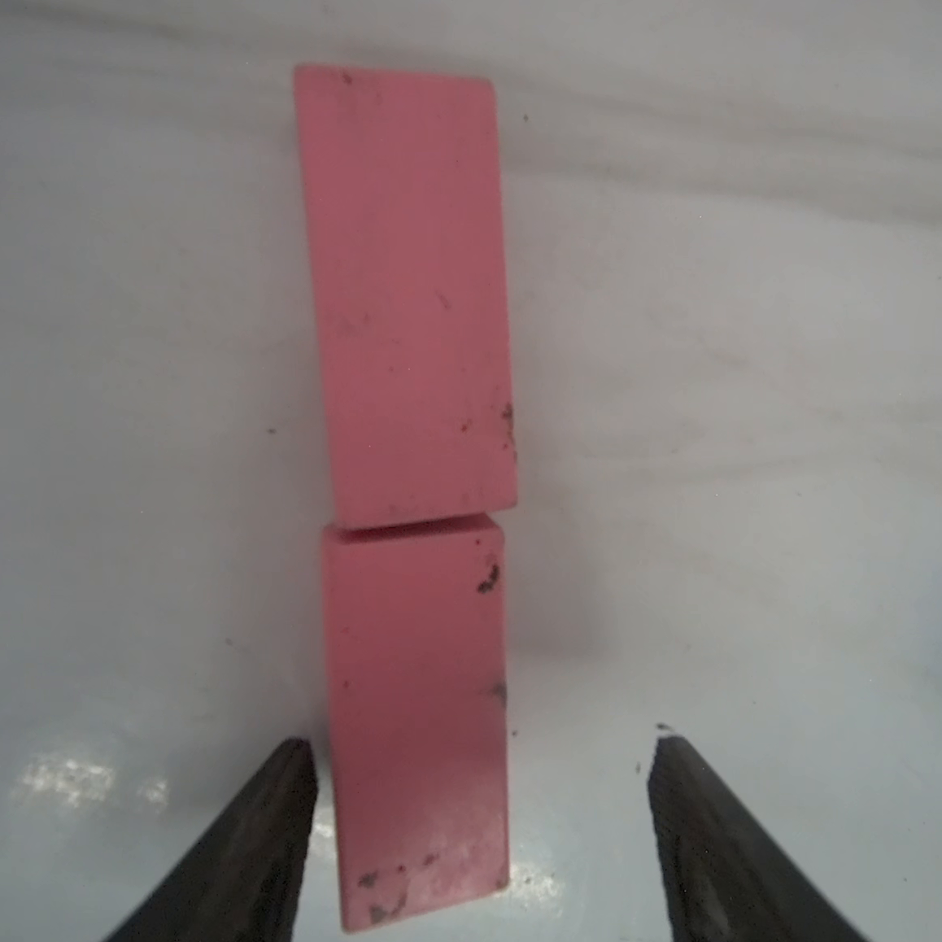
**Question:** What's the minimum gripper opening that fits around the long pink block located at (x=398, y=137)?
**Answer:** About 0.026 m.

